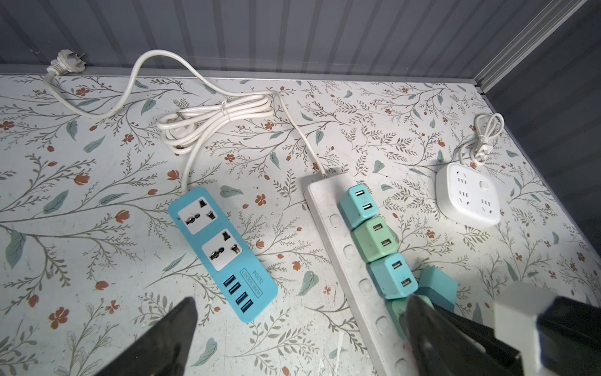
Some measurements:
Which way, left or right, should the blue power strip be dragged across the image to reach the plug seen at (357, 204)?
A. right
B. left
A
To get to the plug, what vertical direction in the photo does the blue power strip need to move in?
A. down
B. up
B
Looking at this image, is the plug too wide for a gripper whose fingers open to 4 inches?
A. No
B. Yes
A
